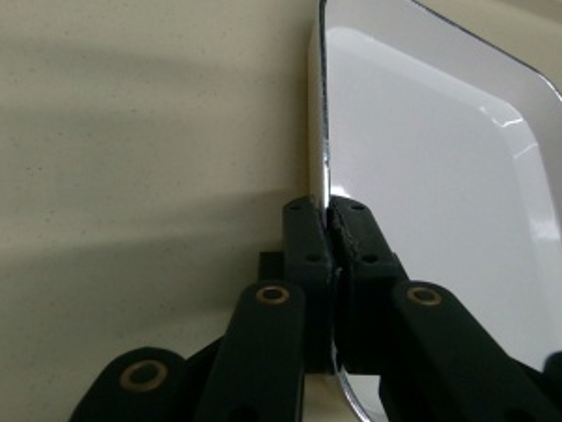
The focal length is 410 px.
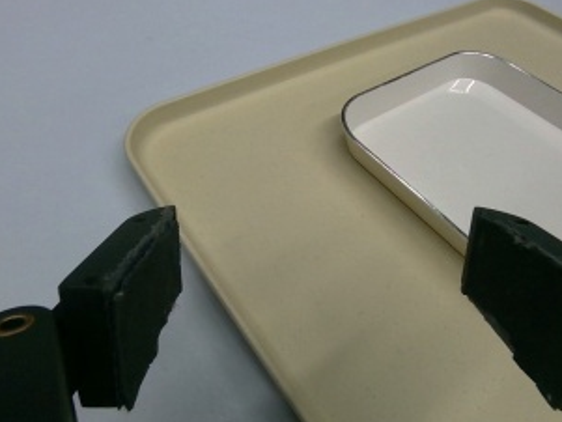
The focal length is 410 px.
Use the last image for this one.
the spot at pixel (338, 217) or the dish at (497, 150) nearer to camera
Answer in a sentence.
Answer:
The spot at pixel (338, 217) is nearer.
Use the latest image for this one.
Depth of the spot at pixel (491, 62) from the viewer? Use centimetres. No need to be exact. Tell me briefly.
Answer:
29 cm.
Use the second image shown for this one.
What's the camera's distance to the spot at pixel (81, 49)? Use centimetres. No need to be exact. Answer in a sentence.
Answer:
I'd estimate 30 cm.
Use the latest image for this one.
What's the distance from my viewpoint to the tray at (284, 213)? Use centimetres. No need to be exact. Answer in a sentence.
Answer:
The camera is 21 cm from the tray at (284, 213).
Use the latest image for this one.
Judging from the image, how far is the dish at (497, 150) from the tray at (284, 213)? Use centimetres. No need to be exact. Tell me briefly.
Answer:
Looks like 15 cm.
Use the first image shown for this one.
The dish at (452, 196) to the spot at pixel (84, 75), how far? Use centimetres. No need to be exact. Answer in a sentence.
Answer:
I get 14 cm.
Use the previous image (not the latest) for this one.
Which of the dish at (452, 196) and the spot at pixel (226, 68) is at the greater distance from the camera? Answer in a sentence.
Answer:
The dish at (452, 196) is more distant.
